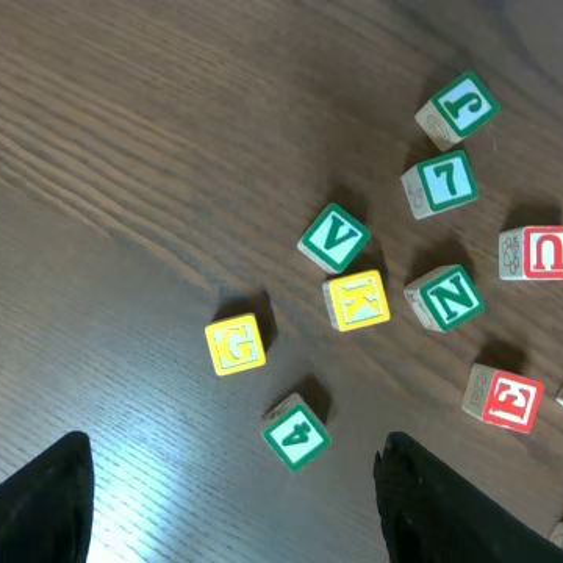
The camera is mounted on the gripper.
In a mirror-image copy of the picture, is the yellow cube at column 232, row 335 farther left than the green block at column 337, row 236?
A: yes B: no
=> B
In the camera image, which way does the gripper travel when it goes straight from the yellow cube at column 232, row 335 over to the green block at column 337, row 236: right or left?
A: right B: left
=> A
